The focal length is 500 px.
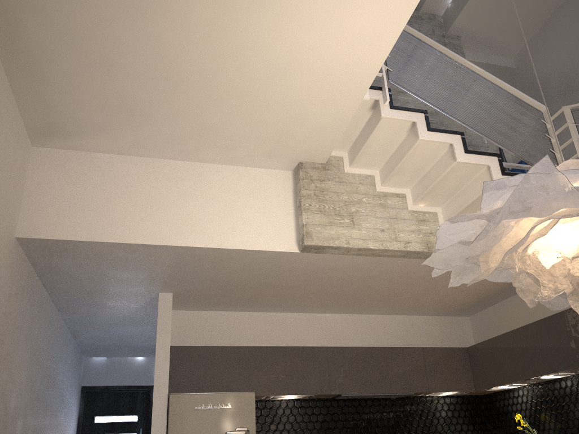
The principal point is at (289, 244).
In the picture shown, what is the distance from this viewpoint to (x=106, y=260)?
4.32m

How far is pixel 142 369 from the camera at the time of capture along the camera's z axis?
317 inches

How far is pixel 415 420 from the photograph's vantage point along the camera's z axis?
19.6 ft

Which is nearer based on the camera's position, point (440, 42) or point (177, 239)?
point (177, 239)

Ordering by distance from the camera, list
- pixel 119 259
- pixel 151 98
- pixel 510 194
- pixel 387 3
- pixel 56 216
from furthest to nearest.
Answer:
pixel 119 259 > pixel 56 216 > pixel 151 98 > pixel 387 3 > pixel 510 194

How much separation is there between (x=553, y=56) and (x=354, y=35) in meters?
3.47

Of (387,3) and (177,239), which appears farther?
(177,239)

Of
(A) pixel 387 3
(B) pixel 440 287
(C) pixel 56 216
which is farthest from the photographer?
(B) pixel 440 287

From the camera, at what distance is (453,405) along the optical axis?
242 inches

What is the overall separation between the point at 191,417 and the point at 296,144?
8.87ft

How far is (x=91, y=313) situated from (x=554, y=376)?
16.4ft

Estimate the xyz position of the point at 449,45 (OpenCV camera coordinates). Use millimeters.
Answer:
(1813, -2261, 5683)

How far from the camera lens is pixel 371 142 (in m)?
4.25

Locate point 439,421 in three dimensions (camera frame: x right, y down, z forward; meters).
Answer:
(1.81, 2.14, 6.03)

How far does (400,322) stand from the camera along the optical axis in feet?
21.1

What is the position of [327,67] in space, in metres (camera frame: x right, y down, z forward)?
(0.26, -1.22, 3.46)

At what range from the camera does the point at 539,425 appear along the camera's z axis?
5389 mm

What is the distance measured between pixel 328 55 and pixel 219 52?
0.72 meters

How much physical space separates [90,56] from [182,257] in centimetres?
175

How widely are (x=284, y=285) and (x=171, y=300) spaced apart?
118 centimetres

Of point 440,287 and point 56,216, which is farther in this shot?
point 440,287

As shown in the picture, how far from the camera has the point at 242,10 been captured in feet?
9.81

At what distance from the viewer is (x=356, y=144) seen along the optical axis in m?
4.47
